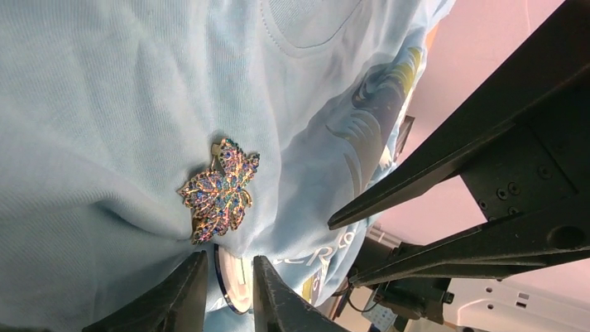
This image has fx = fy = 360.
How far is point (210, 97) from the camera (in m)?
0.116
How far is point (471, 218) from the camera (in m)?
0.683
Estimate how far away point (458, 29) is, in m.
0.513
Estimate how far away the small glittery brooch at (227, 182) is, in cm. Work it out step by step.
Actual size: about 3.7 cm
Opposite edges: (192, 228), (249, 155)
Size in the image = sqrt((249 - 192)^2 + (228 - 155)^2) = 93 px
Distance from the camera = focal length * actual size / size in the image = 360 * 3.7 / 93 = 14.3 cm
